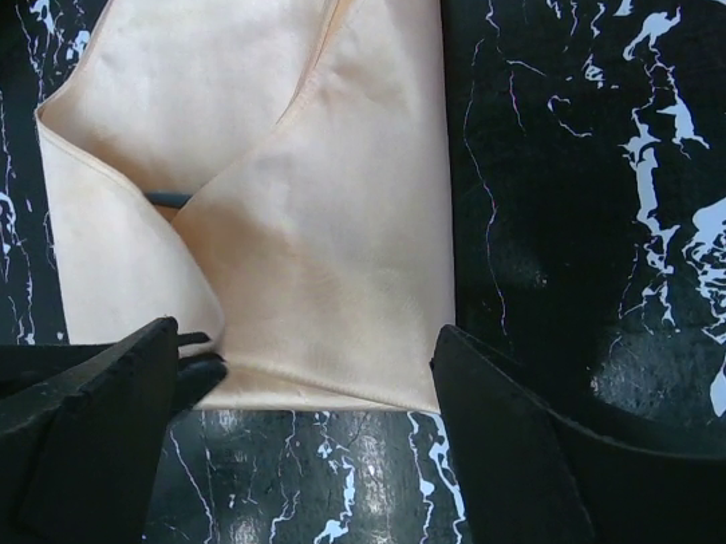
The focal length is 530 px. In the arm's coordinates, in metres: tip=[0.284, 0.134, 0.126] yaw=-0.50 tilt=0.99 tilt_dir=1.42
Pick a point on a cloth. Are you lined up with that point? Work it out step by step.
Cloth: at (260, 79)
Spot straight below the gripper: (408, 317)
Error right in the picture ~ -0.079 m
Error up in the picture ~ 0.126 m
Picture right, in the arm's axes = (cos(yaw), sin(yaw)) = (cos(-0.50), sin(-0.50)) = (0.878, -0.479)
Picture up, in the arm's axes = (-sin(yaw), cos(yaw)) = (0.479, 0.878)
Move = error right * picture right + error up * picture up = -0.079 * (0.878, -0.479) + 0.126 * (0.479, 0.878) = (-0.009, 0.148) m
New position = tip + move = (0.284, 0.134) + (-0.009, 0.148) = (0.275, 0.282) m
Length of the move = sqrt((-0.009)**2 + 0.148**2) = 0.148 m
Lined up (within 0.02 m)? 0.148 >= 0.02, so no
